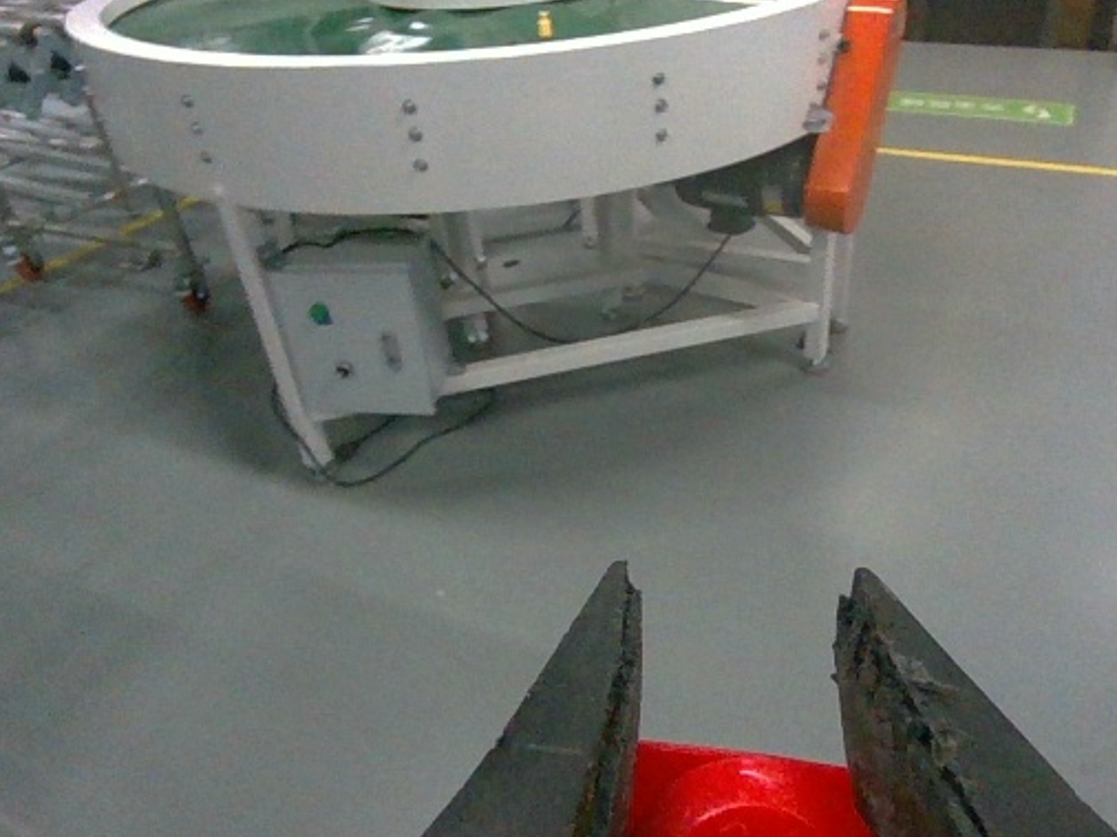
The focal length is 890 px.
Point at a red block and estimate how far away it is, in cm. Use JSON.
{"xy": [742, 833], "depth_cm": 8.1}
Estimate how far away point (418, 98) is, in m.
1.314
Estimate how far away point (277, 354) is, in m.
1.650
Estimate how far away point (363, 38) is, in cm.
158.9
